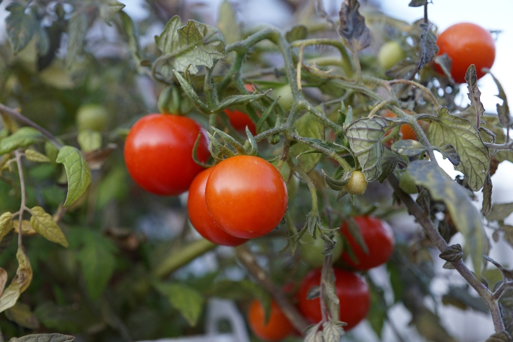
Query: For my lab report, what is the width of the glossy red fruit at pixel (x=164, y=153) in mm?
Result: around 34 millimeters
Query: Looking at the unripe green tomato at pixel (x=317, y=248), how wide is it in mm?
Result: around 22 millimeters
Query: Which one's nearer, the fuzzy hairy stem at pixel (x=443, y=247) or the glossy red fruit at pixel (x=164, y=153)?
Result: the fuzzy hairy stem
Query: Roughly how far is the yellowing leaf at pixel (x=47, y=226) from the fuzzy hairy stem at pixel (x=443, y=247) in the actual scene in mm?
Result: around 152 millimeters
